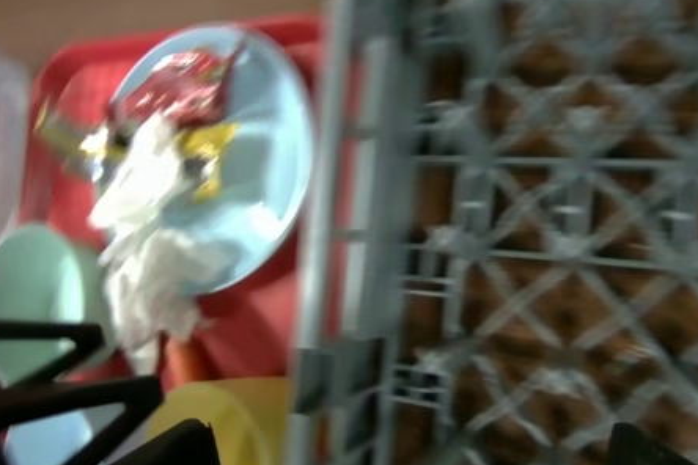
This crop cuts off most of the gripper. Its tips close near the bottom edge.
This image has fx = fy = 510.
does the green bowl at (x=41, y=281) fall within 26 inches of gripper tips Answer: yes
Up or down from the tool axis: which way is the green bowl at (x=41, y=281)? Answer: down
